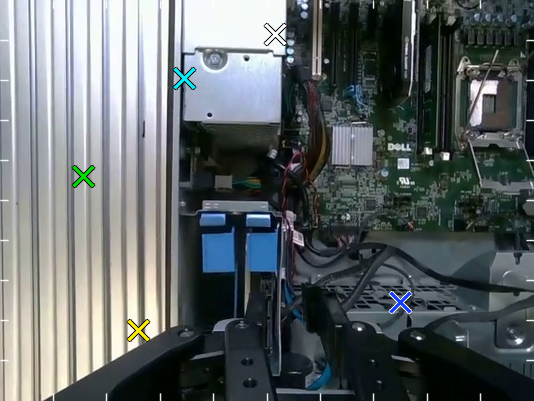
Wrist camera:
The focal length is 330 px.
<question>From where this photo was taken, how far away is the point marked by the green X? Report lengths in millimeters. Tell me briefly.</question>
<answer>363 mm or so.</answer>
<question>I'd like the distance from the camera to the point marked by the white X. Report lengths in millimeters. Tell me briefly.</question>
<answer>210 mm.</answer>
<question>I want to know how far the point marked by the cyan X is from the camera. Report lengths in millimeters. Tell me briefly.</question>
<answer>208 mm, roughly.</answer>
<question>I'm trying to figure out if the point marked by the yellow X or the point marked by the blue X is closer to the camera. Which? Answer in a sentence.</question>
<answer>The point marked by the blue X is the nearer one.</answer>
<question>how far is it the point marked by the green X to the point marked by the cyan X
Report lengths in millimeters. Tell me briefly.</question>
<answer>Somewhere around 221 mm.</answer>
